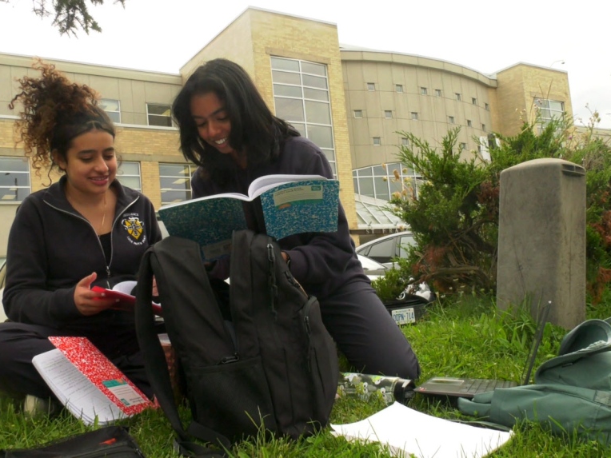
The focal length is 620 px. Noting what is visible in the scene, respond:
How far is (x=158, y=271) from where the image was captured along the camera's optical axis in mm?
2226

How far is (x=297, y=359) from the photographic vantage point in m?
2.26

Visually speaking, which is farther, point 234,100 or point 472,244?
point 472,244

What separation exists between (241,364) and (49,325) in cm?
129

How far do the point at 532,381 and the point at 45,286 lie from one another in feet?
8.09

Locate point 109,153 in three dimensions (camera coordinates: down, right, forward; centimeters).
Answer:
(-40, -104, 325)

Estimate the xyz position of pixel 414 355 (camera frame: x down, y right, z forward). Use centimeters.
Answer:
(68, 59, 332)

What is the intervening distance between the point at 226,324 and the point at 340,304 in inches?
45.7

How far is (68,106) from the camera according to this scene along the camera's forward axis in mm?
3187

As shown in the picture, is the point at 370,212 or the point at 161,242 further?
the point at 370,212

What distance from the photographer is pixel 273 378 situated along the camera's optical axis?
2196 millimetres

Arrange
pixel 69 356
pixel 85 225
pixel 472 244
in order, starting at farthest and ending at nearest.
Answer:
pixel 472 244
pixel 85 225
pixel 69 356

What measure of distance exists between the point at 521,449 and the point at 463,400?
0.50m

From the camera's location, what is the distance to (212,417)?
2.20 m

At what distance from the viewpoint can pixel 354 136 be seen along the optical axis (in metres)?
36.4

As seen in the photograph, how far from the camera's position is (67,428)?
2464mm

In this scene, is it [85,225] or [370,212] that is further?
[370,212]

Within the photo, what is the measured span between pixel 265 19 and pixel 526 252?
2531 centimetres

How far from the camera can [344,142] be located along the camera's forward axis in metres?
30.1

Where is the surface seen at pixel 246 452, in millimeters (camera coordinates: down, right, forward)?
(753, -198, 2070)

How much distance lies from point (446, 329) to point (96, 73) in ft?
85.5

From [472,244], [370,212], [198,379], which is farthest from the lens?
[370,212]

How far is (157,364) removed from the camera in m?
2.39
